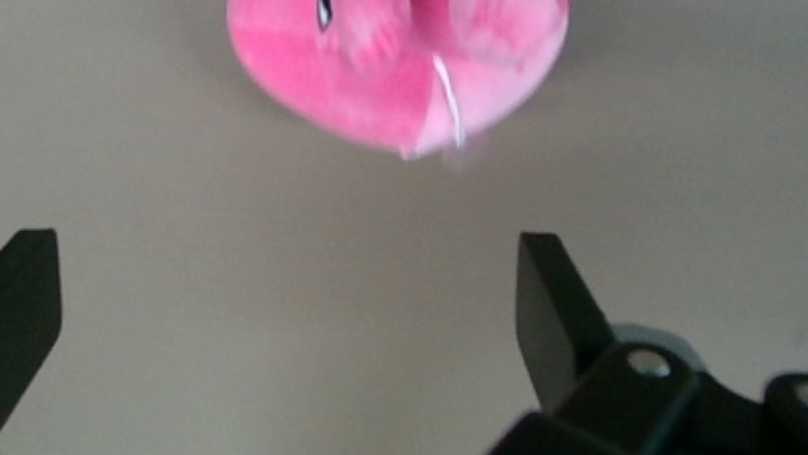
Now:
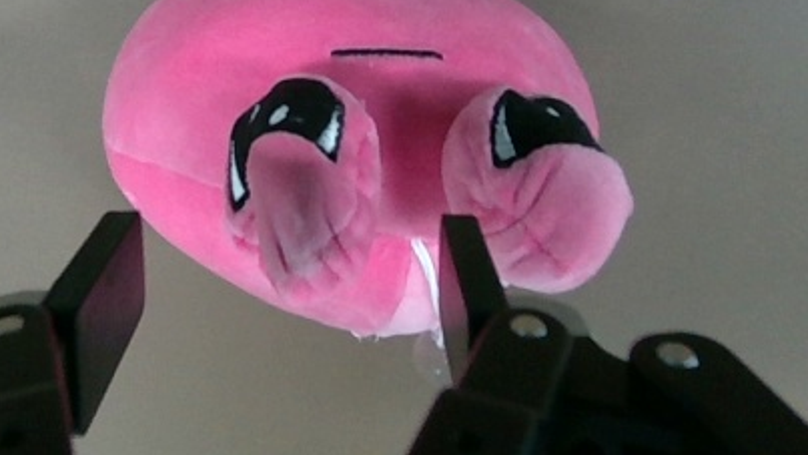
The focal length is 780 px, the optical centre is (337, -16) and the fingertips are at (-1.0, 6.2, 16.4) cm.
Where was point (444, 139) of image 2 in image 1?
out of view
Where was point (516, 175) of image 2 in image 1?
out of view
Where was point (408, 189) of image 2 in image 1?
[428, 22]
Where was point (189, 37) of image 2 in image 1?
out of view
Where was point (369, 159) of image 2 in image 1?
out of view
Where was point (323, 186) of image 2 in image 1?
[373, 2]
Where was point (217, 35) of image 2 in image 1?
out of view
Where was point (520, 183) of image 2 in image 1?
out of view
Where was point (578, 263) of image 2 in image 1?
[522, 41]
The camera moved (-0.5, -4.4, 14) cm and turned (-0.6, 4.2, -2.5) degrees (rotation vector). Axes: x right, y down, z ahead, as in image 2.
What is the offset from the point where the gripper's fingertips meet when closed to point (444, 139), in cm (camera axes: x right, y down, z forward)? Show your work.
Match in image 1: out of view, so can't triangulate
Estimated depth ≈ 22.9 cm
Right of the camera = (x − centre x) × depth / focal length = (444 − 337) × 22.9 / 780 = 3.1 cm
Down from the camera = (y − centre y) × depth / focal length = (139 − (-16)) × 22.9 / 780 = 4.6 cm
From the fingertips = (right, down, depth) − fingertips = (3.1, 4.6, 22.9) − (-1.0, 6.2, 16.4) = (4.1, -1.6, 6.5) cm
Would closing now pinch that exact spot? no
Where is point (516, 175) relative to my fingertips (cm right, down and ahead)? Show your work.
Match in image 1: out of view, so can't triangulate
Estimated depth ≈ 19.8 cm
Right of the camera = (x − centre x) × depth / focal length = (516 − 337) × 19.8 / 780 = 4.5 cm
Down from the camera = (y − centre y) × depth / focal length = (175 − (-16)) × 19.8 / 780 = 4.8 cm
From the fingertips = (right, down, depth) − fingertips = (4.5, 4.8, 19.8) − (-1.0, 6.2, 16.4) = (5.5, -1.4, 3.4) cm
Would closing now pinch that exact spot? no
